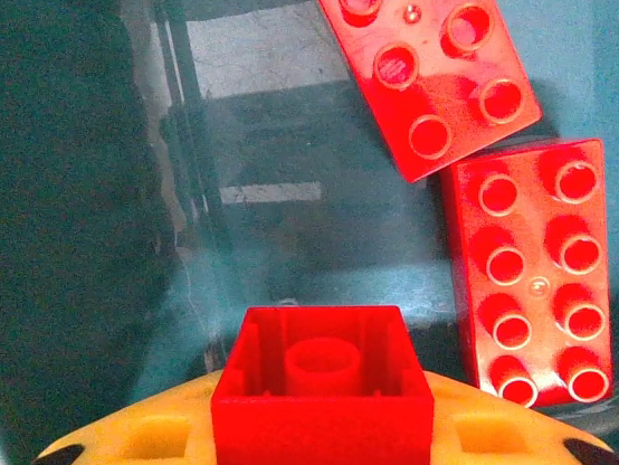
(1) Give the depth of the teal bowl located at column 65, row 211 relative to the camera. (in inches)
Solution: It's roughly 3.4 inches from the lens.
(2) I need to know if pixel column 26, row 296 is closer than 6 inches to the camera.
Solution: Yes
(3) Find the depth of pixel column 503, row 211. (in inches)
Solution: Its depth is about 3.8 inches.
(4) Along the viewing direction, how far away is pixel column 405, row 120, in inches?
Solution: Close to 3.7 inches.
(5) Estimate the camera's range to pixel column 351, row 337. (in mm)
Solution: It's 87 millimetres away.
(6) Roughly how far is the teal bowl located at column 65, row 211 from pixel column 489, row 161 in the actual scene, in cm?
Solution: Somewhere around 9.0 centimetres.
